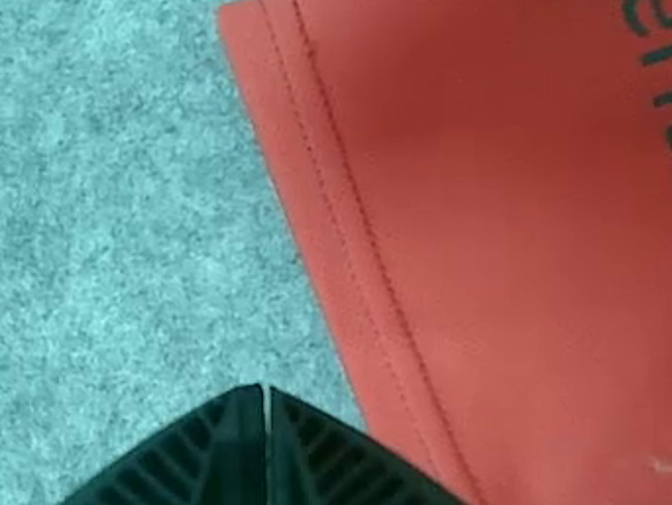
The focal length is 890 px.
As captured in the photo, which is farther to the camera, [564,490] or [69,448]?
[69,448]

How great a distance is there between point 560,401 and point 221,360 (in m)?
0.075

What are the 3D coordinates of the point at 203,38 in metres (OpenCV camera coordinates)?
(-0.030, -0.048, 0.197)

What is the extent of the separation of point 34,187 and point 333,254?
0.072 metres

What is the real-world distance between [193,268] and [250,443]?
0.085 metres

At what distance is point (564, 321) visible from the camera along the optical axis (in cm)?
18.3

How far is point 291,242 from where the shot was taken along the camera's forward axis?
197 mm

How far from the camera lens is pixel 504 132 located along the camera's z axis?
0.183 metres

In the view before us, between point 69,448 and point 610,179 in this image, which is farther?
point 69,448

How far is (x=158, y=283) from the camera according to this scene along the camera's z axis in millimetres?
202

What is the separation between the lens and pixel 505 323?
0.605 ft

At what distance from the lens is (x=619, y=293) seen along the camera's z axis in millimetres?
183

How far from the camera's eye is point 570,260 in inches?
7.20

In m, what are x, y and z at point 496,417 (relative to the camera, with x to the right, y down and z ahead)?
(0.033, 0.034, 0.185)

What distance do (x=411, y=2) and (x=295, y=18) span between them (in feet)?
0.079

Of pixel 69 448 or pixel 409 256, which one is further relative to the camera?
pixel 69 448

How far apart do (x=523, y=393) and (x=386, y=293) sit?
35 millimetres

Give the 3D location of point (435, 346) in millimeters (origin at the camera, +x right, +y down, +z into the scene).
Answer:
(21, 20, 186)

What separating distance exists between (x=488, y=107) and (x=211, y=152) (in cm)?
6.2

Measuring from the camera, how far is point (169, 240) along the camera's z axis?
0.201m

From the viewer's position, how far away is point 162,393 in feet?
0.672
